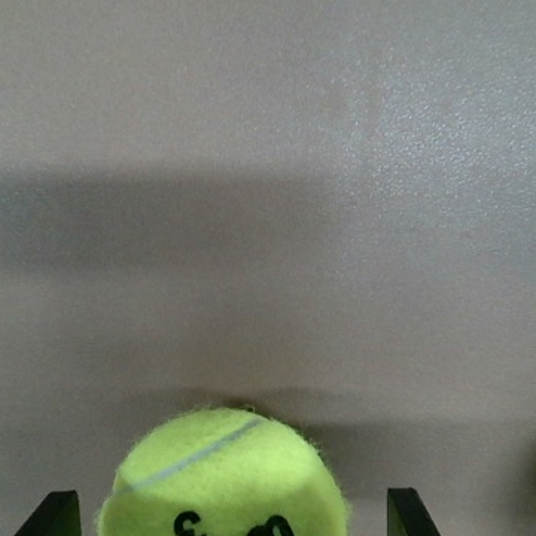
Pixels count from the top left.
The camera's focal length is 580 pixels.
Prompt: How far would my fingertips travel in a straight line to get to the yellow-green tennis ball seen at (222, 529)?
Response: roughly 2.7 centimeters

